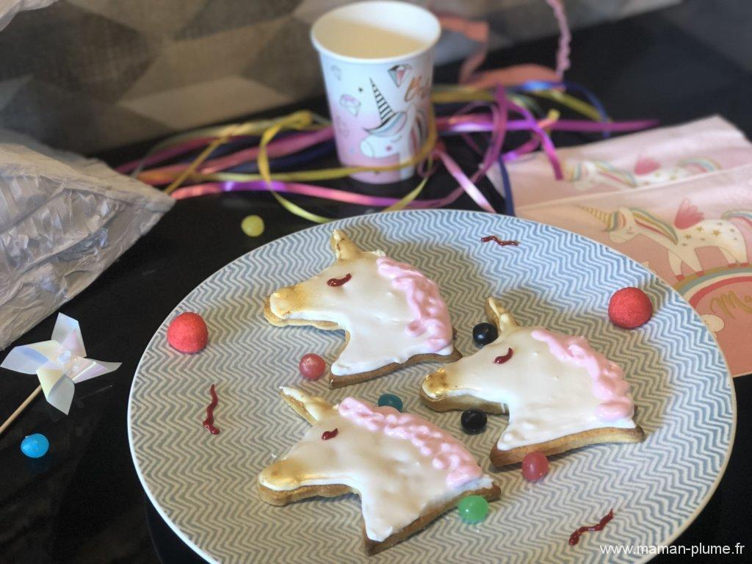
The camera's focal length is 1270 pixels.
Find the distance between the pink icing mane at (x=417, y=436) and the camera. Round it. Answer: 54 centimetres.
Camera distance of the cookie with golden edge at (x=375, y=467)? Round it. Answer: 53 centimetres.
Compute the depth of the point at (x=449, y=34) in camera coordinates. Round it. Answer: 77 centimetres.
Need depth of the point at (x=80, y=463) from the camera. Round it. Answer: 57 centimetres.
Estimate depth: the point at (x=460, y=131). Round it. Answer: 73 centimetres.
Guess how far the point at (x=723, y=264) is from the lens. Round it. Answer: 65 centimetres.
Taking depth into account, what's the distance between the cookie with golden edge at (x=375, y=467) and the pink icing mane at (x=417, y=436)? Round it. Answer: 2 centimetres.
